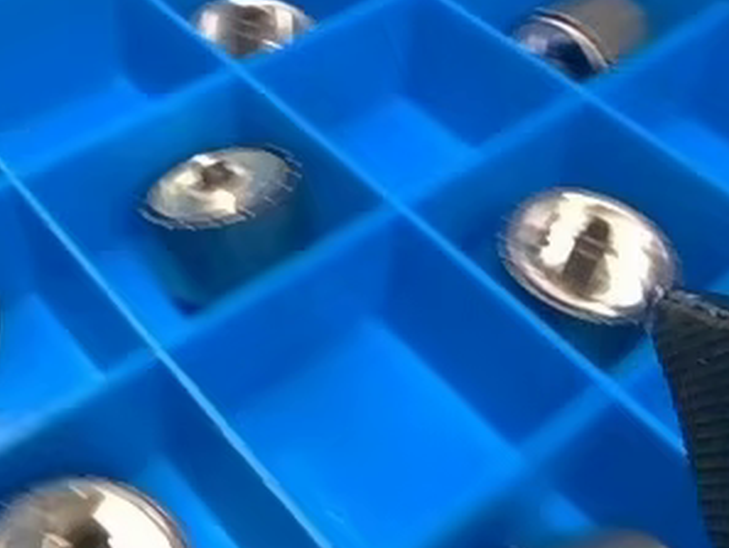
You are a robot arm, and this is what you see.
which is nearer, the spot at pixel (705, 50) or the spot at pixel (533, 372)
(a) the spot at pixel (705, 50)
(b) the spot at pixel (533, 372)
b
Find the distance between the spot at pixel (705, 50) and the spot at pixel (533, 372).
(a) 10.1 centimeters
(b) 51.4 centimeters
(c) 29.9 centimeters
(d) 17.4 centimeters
a
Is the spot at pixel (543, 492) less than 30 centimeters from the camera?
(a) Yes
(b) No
a
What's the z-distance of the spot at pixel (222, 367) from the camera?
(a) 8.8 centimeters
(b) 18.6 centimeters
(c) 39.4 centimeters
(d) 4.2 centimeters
b
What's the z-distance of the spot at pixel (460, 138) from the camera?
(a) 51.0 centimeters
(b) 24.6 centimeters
b
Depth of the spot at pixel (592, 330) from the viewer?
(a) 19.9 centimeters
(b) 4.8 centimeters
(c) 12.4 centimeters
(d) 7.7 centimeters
a
